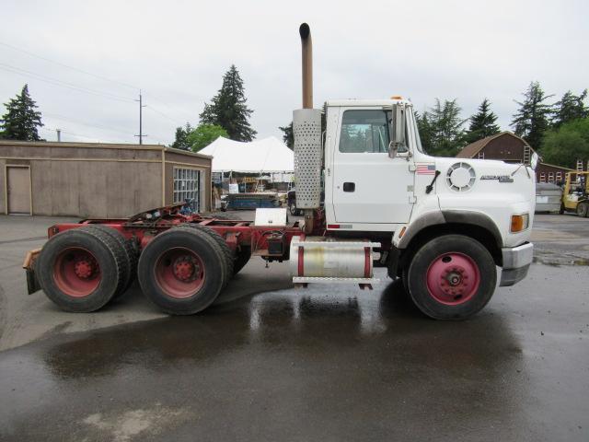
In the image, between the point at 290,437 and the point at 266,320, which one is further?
the point at 266,320

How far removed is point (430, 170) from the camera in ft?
18.7

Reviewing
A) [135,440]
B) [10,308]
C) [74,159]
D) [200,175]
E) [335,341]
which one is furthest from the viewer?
[200,175]

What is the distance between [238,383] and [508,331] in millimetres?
3402

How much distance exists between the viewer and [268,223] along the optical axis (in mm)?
6559

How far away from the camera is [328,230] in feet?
20.2

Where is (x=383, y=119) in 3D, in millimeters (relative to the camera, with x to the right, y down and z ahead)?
(1134, -1299, 5754)

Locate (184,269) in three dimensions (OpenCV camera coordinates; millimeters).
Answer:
(-1490, 654, 6102)

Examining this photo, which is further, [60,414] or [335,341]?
[335,341]

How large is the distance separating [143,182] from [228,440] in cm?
1730

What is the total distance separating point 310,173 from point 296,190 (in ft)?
0.97

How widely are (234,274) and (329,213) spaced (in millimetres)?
2870

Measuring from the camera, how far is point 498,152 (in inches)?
2073

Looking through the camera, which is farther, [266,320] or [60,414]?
[266,320]

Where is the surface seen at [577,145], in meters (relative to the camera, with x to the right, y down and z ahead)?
(35.00, -9.39, 55.72)

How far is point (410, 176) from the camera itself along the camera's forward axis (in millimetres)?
5730

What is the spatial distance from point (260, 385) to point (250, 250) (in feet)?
9.44

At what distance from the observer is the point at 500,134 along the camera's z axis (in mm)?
51719

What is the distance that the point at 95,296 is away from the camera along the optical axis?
610 cm

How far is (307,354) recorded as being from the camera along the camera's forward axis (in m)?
4.74

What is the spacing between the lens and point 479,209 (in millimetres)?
5508

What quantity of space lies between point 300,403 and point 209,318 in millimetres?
2565

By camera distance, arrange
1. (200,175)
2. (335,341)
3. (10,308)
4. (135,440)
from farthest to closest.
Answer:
(200,175) > (10,308) > (335,341) > (135,440)
